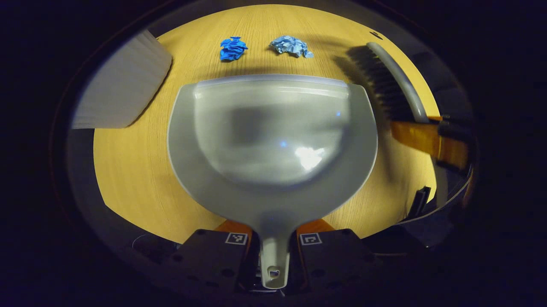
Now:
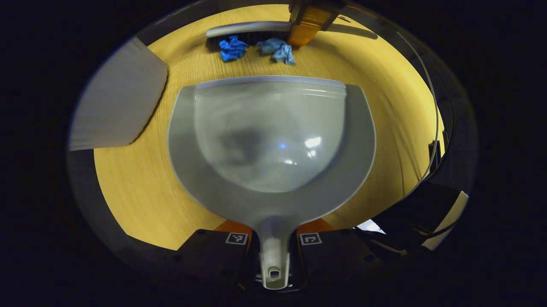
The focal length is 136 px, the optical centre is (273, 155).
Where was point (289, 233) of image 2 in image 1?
on the gripper
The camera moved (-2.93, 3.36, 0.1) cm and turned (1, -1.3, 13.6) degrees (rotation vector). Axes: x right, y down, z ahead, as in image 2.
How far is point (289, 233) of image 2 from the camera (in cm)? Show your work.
Match in image 1: it moves with the camera, so can't triangulate
Depth by eye ≈ 9.1 cm
